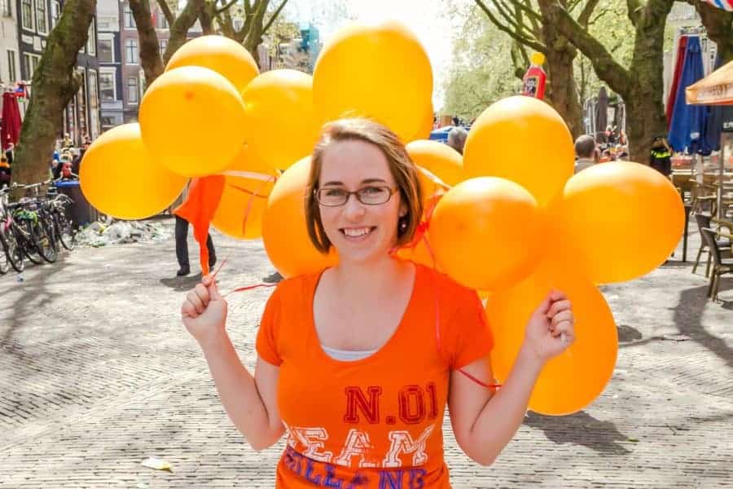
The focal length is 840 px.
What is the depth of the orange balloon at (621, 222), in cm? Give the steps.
Edges: (561, 221), (684, 221)
True span ≈ 27.6 cm
Span in the image = 684 - 561 = 123 px
Distance from the camera = focal length · true span / span in the image = 840 · 27.6 / 123 = 188.5 cm
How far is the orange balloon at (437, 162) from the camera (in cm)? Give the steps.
Edges: (406, 144), (461, 178)
True span ≈ 16.9 cm
Span in the image = √((461 - 406)² + (178 - 144)²) = 65 px
Distance from the camera = focal length · true span / span in the image = 840 · 16.9 / 65 = 218.4 cm
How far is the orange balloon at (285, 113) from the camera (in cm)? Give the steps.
Edges: (280, 69), (280, 170)
True span ≈ 28.2 cm
Span in the image = 170 - 69 = 101 px
Distance from the camera = focal length · true span / span in the image = 840 · 28.2 / 101 = 234.5 cm
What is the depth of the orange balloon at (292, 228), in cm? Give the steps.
Edges: (291, 166), (318, 270)
True span ≈ 26.8 cm
Span in the image = √((318 - 291)² + (270 - 166)²) = 107 px
Distance from the camera = focal length · true span / span in the image = 840 · 26.8 / 107 = 210.4 cm
